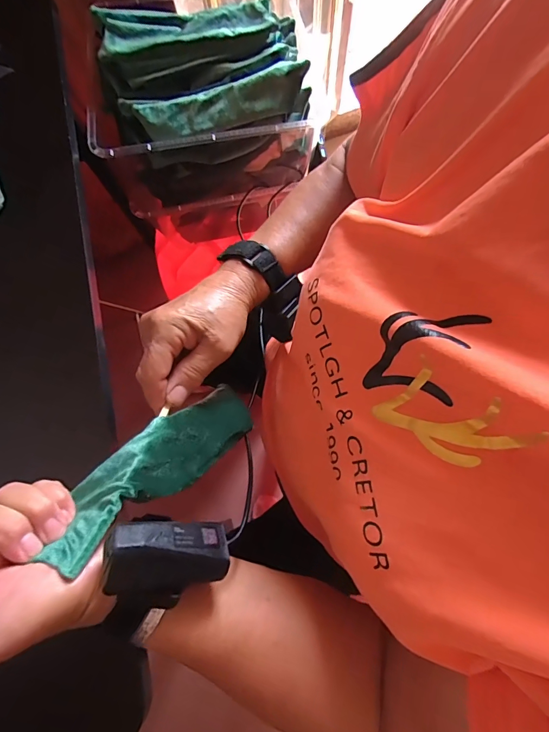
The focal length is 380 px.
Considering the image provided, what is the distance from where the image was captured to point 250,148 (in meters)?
0.479

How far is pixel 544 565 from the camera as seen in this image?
14.5cm

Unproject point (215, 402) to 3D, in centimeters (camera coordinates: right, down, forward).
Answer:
(-5.0, 3.0, 33.3)

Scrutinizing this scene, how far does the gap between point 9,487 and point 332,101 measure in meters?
1.352

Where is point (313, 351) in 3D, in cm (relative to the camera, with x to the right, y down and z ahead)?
(2.6, -1.0, 24.5)

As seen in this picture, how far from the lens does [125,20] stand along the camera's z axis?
0.457 m

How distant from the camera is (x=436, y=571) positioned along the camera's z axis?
0.177m

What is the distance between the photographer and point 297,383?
0.288m

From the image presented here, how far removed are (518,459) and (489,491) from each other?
19mm

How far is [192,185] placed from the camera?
549mm

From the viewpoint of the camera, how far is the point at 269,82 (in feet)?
1.423

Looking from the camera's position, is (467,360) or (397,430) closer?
(467,360)

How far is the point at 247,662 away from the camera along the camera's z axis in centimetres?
24.5

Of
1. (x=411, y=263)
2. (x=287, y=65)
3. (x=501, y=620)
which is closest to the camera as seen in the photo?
(x=501, y=620)

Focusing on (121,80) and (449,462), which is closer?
(449,462)

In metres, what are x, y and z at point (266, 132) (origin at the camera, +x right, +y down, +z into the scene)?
(-0.010, -0.286, 0.449)

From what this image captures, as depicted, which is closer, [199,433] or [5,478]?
[199,433]

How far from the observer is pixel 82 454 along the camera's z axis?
641 mm

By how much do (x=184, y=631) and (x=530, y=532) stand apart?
0.204 metres

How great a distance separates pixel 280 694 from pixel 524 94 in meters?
0.338

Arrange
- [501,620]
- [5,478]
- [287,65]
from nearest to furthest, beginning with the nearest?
[501,620] < [287,65] < [5,478]

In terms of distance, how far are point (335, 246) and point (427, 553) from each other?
175 millimetres

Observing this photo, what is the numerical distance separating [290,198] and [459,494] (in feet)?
0.989
